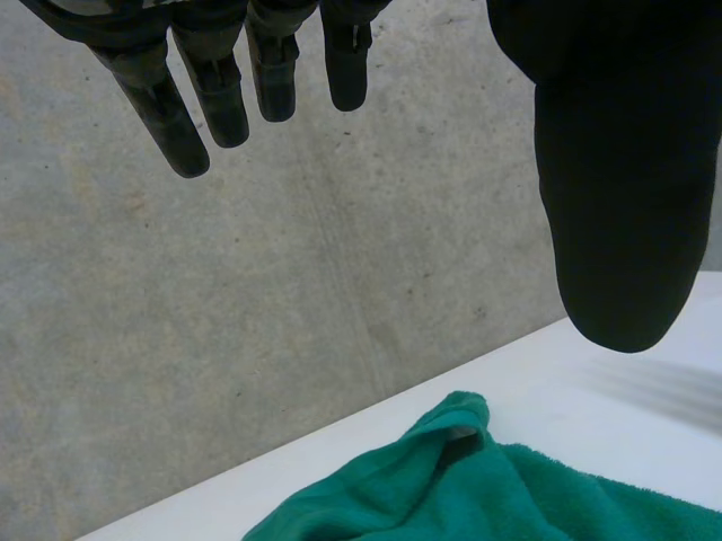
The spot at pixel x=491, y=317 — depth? The depth is 0.782 m.
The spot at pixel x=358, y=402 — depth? The depth is 0.712 m.
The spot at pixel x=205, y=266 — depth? The depth is 0.638 m.
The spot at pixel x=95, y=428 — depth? The depth is 0.601 m.
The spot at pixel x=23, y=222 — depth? The depth is 0.568 m.
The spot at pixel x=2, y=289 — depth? The depth is 0.564 m.
